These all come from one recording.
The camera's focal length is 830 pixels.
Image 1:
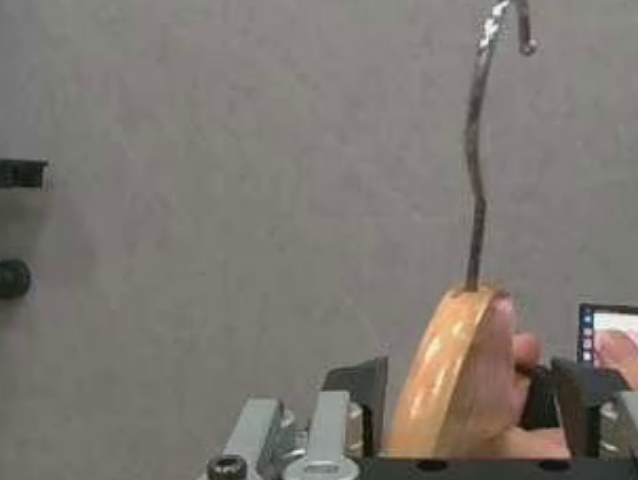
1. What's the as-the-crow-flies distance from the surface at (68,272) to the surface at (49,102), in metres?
0.26 m
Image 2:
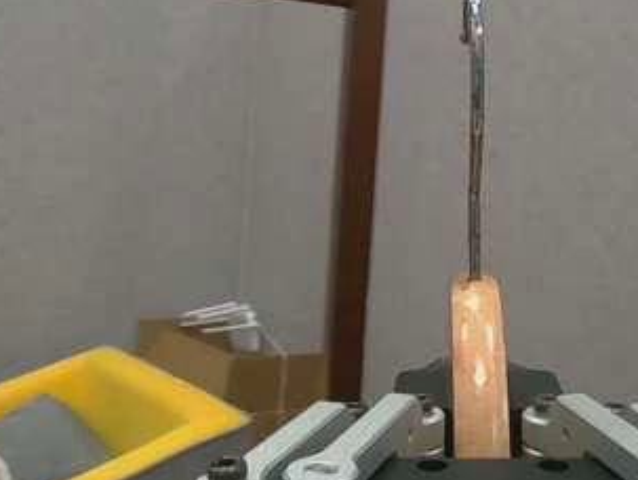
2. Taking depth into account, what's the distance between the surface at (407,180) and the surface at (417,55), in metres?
0.32 m
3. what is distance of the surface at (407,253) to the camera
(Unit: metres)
2.09 m
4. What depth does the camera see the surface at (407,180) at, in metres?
2.10 m
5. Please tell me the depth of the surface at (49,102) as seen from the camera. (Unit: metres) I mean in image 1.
1.30 m
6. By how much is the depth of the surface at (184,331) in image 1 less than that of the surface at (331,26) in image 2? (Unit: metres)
1.08 m
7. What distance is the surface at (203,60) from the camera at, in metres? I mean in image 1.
1.24 m
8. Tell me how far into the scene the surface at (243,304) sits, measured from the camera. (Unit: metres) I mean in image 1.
1.26 m
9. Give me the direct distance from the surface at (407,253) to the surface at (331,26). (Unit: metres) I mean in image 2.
0.73 m
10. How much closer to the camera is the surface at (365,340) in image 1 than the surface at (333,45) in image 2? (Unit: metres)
1.16 m
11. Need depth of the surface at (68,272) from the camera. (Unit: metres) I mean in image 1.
1.32 m
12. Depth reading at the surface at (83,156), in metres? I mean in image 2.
2.33 m
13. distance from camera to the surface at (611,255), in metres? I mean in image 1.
1.12 m
